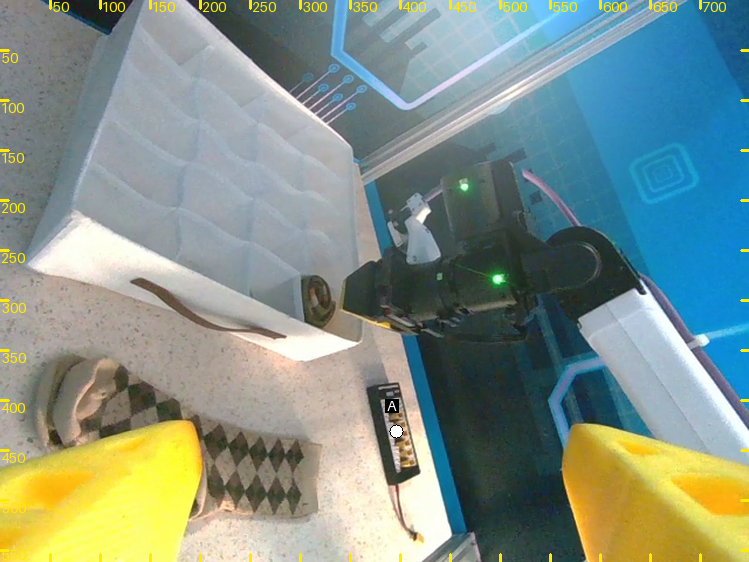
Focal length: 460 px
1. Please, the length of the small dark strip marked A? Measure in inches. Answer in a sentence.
My estimate is 5.6 in.
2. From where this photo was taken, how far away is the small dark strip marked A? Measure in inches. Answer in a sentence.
It's 26.9 in away.
